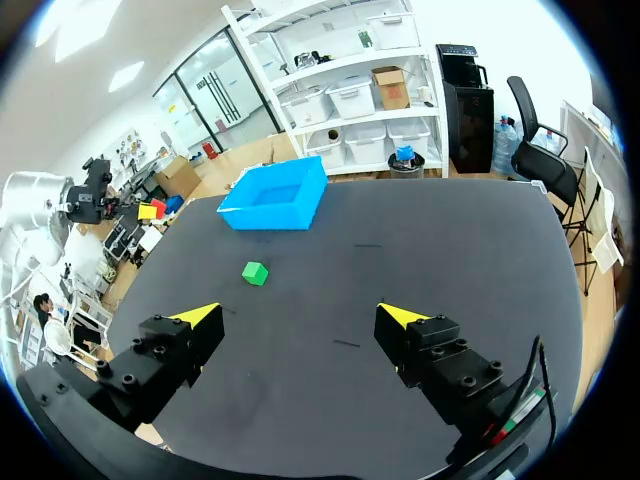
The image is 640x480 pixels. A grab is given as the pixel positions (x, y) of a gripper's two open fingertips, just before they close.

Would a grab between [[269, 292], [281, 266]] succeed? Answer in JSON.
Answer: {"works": false, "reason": "misses"}

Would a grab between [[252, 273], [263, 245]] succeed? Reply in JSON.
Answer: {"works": false, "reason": "finger_hits_object"}

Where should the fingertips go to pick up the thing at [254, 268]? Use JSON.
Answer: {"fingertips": [[249, 292], [263, 261]]}

